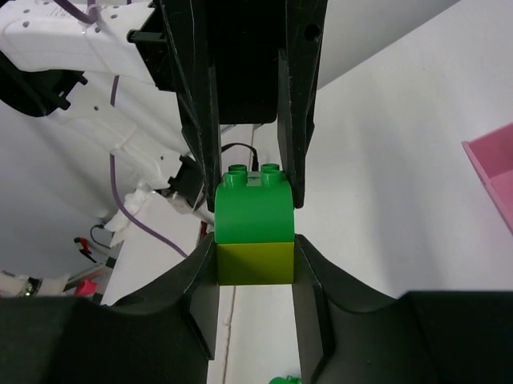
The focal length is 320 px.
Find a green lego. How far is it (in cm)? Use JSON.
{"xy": [253, 200], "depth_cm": 13.1}
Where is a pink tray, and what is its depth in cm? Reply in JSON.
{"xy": [490, 152], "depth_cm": 32.1}
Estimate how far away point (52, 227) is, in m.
1.505
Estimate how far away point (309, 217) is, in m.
0.507
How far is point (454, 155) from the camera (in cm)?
39.4
